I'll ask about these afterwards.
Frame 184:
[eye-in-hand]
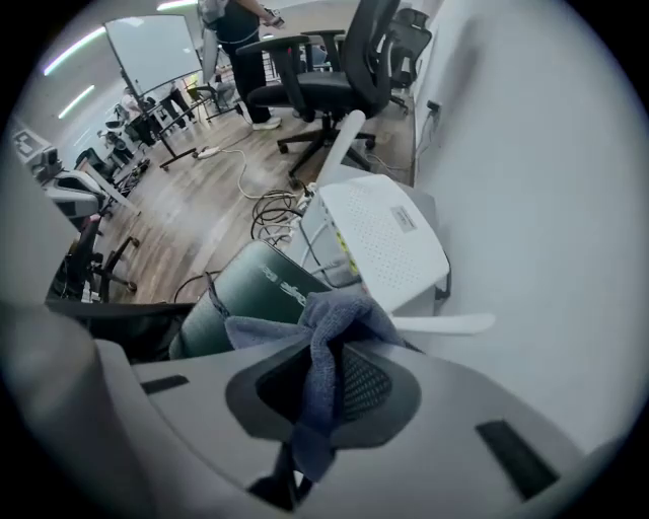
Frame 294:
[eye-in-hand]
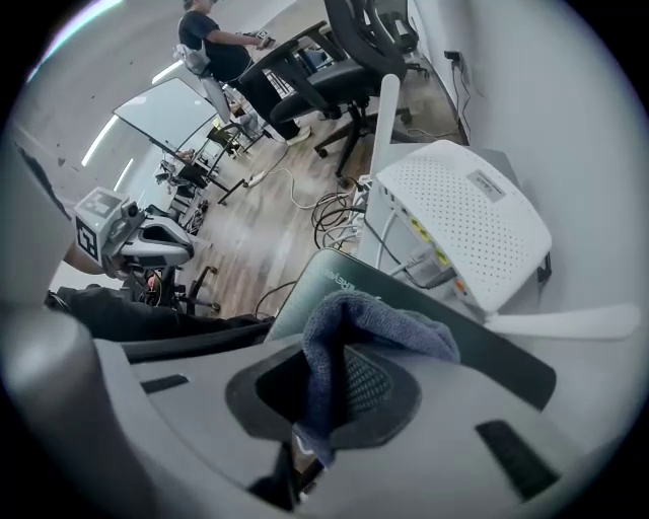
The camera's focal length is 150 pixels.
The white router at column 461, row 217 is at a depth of 10.6 cm.
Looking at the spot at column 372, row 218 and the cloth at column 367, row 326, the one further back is the spot at column 372, row 218.
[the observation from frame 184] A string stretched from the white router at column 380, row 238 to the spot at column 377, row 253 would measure 2.0 cm.
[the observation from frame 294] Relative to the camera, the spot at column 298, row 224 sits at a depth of 84.1 cm.
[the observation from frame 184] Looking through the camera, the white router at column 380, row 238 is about 16.9 cm away.
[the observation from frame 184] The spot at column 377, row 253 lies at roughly 16.3 cm from the camera.
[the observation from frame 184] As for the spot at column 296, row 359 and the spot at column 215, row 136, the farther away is the spot at column 215, row 136.
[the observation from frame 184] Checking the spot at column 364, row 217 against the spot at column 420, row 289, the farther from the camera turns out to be the spot at column 364, row 217.
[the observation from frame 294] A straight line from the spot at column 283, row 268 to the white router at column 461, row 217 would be 77.4 cm long.
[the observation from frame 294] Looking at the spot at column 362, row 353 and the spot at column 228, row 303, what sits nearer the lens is the spot at column 362, row 353.
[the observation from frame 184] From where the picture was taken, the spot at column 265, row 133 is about 109.6 cm away.
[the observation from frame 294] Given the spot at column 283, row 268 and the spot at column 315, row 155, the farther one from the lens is the spot at column 315, row 155.
